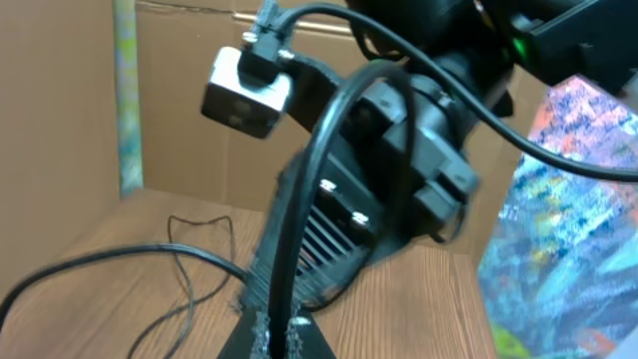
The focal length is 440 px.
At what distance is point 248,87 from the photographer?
20.9 cm

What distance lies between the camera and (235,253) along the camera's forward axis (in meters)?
0.88

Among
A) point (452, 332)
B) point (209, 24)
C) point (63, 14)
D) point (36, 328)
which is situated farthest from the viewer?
point (209, 24)

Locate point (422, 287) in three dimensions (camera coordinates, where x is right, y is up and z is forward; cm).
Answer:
(20.1, -21.2, 87.6)

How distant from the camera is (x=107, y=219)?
35.96 inches

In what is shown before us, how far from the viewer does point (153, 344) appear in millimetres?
649

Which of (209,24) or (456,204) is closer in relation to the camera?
(456,204)

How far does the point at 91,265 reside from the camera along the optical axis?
2.557ft

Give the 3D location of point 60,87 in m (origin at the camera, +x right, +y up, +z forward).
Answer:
(-0.442, 0.157, 0.708)

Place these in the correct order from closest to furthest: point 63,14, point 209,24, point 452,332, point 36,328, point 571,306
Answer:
point 36,328 < point 63,14 < point 452,332 < point 209,24 < point 571,306

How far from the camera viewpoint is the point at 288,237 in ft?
0.30

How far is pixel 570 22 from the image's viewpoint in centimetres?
21.5

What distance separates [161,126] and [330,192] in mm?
866

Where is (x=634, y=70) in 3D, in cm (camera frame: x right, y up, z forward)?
(16.3, 5.7, 23.7)

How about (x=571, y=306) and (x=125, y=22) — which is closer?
(x=125, y=22)

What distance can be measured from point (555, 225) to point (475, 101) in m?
0.85

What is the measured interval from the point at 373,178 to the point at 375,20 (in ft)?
0.31

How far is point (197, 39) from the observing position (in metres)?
0.87

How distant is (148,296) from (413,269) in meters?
0.52

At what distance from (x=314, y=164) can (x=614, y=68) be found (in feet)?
0.71

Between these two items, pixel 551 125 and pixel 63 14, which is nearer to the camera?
pixel 63 14

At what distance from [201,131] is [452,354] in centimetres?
66.1

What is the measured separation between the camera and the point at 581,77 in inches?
9.37
